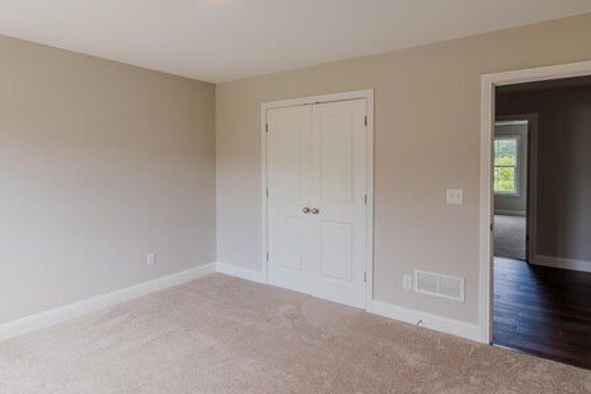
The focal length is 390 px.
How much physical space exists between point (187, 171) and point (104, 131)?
1063mm

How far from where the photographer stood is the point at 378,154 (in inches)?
139

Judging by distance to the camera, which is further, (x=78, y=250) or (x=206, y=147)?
(x=206, y=147)

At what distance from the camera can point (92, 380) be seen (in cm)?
253

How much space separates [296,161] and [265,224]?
2.76ft

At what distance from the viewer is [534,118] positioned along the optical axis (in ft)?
17.4

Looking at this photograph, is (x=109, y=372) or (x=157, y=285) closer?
(x=109, y=372)

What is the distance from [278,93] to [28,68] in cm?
229

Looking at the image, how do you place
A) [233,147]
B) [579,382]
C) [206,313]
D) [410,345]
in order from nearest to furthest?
[579,382] → [410,345] → [206,313] → [233,147]

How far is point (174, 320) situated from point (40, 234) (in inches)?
52.7

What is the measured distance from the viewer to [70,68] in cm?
328

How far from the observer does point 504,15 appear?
2547mm

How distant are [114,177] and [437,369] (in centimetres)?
319

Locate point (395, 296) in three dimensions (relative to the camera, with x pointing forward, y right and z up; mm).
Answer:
(3554, 893, -881)

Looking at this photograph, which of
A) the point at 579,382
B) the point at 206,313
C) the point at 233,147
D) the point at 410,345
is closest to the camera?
the point at 579,382

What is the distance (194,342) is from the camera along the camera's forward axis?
120 inches

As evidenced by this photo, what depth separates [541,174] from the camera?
537cm

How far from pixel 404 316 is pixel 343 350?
32.1 inches

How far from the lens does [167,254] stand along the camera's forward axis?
14.0ft

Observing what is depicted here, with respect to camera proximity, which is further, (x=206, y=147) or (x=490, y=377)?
(x=206, y=147)

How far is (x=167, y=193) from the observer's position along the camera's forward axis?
4.21m

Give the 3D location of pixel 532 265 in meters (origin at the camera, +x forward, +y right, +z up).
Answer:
(5.35, 3.17, -0.91)

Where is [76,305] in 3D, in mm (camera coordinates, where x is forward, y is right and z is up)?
(3499, -1981, -970)
